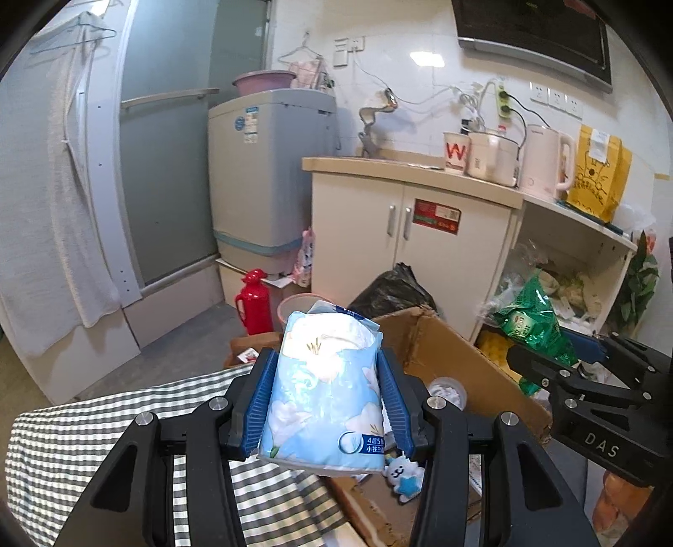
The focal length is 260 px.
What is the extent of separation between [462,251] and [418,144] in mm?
598

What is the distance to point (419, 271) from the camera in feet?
2.67

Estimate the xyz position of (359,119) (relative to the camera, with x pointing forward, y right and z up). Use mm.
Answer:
(1068, 158, 825)

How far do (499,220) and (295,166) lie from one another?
0.75m

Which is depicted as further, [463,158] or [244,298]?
[244,298]

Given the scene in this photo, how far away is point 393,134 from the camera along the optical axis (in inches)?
40.10

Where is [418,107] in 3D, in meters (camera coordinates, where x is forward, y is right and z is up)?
(0.884, 0.405, 0.799)

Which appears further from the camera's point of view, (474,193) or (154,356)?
(154,356)

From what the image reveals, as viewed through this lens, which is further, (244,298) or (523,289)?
(244,298)

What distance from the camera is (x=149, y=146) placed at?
80.0cm

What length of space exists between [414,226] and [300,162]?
51.4cm

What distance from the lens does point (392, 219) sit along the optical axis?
79.2 cm

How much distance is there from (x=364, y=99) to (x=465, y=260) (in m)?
0.91

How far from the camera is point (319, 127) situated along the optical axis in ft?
3.10

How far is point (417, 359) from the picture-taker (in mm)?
414

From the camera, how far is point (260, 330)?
3.565 ft

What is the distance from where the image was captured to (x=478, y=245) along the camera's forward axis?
662 millimetres

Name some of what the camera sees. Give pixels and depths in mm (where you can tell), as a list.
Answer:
- light blue tissue pack (326,390): 100 mm
- open cardboard box (458,362): 328 mm
- grey-and-white striped tablecloth (67,441)
